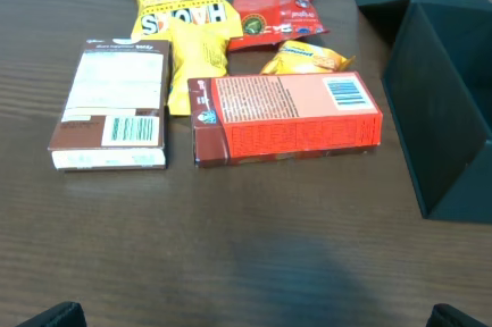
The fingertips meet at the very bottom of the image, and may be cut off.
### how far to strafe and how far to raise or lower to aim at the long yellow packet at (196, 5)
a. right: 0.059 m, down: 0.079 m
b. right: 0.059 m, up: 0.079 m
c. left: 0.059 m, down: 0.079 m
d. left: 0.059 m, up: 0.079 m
d

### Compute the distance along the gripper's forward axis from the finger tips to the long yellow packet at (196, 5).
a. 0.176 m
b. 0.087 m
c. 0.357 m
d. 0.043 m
c

